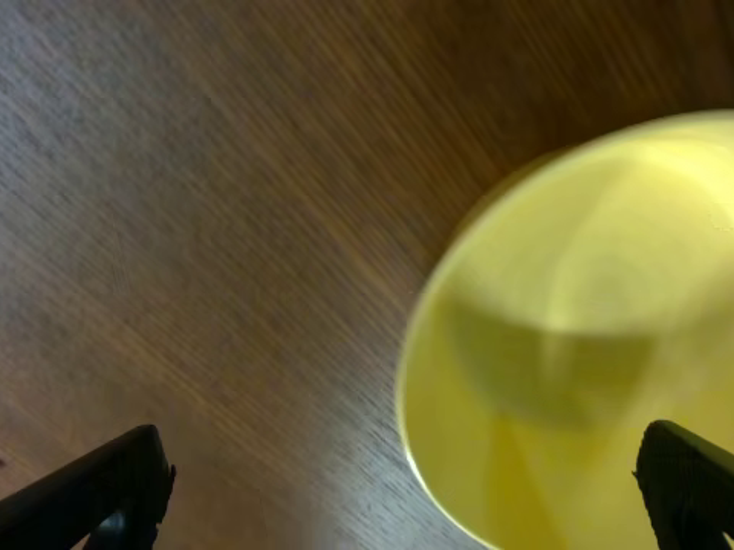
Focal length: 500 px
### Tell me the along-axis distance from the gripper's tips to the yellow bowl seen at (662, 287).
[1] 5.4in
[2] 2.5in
[2]

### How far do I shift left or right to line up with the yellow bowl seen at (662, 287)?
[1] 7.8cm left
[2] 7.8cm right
[2]

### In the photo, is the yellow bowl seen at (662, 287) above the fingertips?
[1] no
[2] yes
[2]

